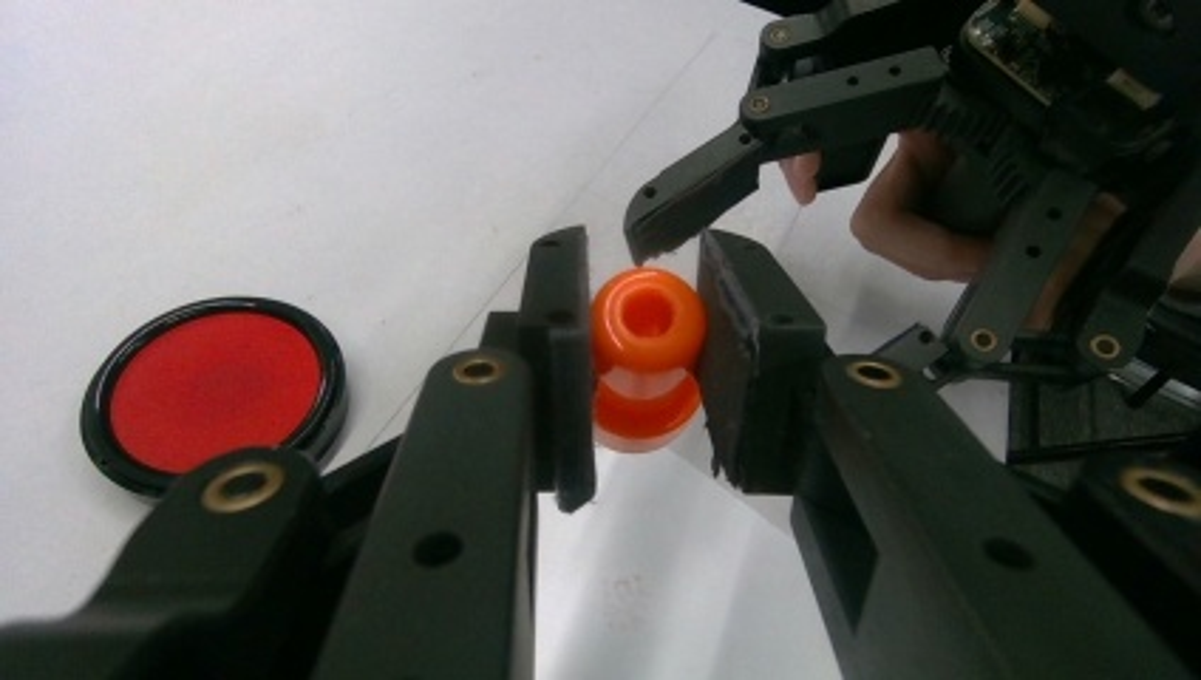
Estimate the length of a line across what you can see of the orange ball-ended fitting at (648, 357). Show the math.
Physical size ≈ 3.4 cm
Opposite edges: (648, 270), (648, 449)
Apparent size = 449 - 270 = 179 px
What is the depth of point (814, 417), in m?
0.081
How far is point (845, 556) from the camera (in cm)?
7.6
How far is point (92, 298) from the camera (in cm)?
20.2
